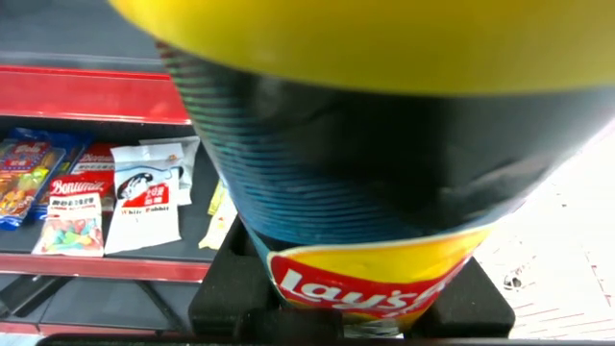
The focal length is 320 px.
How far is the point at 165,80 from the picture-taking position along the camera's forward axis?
0.818 feet

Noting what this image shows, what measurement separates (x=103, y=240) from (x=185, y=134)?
0.906 ft

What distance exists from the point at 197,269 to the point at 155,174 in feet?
0.69

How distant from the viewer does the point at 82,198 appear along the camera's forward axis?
2.005 feet

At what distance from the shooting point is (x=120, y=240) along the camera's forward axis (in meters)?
0.59

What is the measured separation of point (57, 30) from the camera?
27.8 centimetres

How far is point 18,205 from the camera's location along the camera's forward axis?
0.62 m

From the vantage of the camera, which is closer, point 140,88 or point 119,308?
point 140,88

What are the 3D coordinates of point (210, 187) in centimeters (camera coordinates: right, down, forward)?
(-20.3, 3.1, 67.4)

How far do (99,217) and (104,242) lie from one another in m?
0.05

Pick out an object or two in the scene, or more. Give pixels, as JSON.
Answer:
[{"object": "blue chip can", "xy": [385, 173]}]

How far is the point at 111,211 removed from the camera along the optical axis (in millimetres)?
619

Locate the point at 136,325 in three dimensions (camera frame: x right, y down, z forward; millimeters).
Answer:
(-481, 434, 896)

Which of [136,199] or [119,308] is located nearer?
[136,199]

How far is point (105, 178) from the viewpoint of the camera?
2.095 ft

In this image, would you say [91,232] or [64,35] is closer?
[64,35]

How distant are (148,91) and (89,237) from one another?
0.48 m

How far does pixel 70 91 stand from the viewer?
254 millimetres
